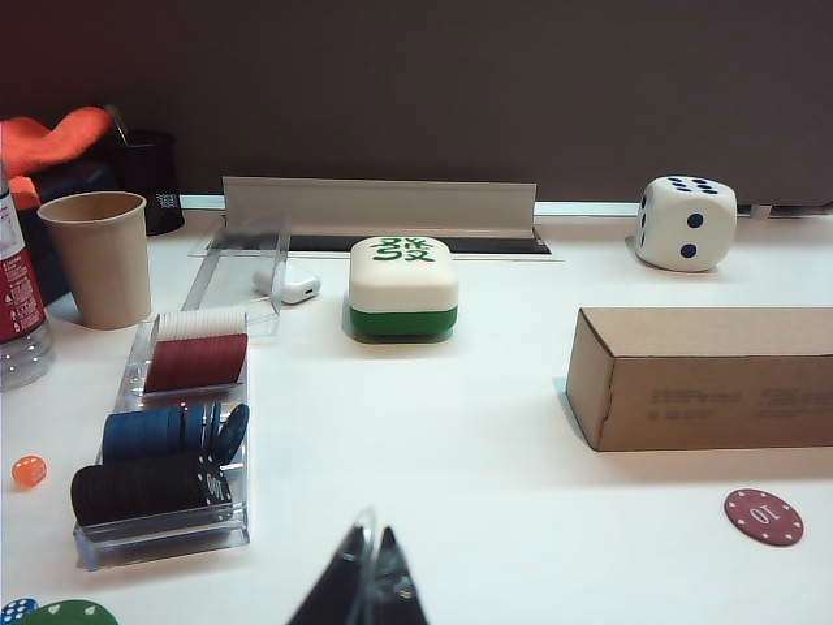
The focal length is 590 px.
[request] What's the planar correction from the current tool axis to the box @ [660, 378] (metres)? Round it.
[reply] Right 0.14 m, down 0.12 m
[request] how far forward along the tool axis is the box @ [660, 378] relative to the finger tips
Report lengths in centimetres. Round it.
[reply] About 22 cm
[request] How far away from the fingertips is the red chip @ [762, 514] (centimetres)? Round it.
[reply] About 30 cm
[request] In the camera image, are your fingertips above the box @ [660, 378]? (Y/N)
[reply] N
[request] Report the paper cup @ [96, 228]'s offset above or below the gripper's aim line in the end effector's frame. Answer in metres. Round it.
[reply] Down 0.08 m
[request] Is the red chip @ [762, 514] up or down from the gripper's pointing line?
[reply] Down
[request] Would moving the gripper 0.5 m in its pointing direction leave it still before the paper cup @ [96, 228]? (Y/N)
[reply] N
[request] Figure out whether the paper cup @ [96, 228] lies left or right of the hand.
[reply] Left
